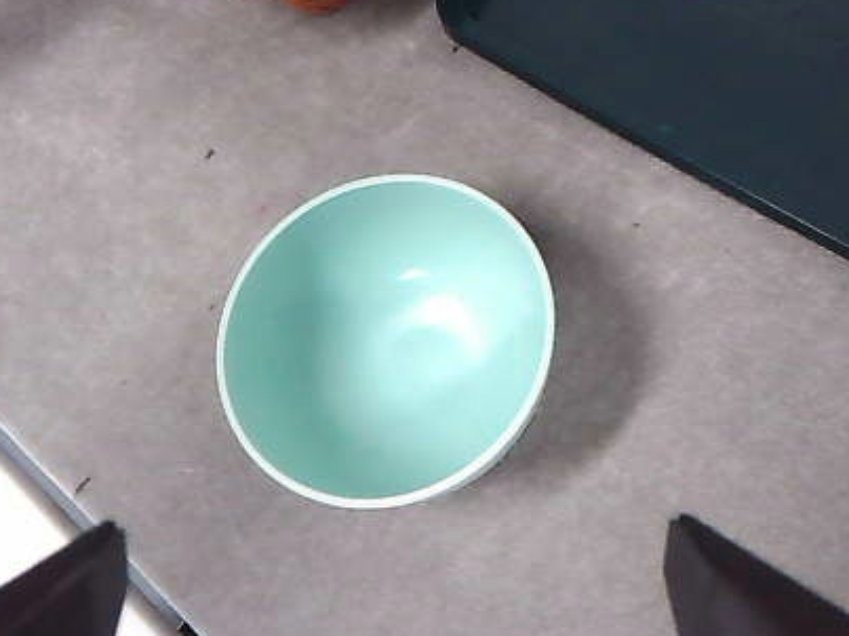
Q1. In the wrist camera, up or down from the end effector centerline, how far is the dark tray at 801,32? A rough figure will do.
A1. 43 millimeters up

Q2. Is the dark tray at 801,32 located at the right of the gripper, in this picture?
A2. yes

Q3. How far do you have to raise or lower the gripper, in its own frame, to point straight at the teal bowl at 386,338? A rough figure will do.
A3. 72 millimeters down

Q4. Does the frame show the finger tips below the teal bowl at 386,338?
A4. yes

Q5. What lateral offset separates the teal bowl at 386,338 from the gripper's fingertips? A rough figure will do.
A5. 4 millimeters to the left

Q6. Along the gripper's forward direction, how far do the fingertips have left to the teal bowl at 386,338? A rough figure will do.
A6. 249 millimeters

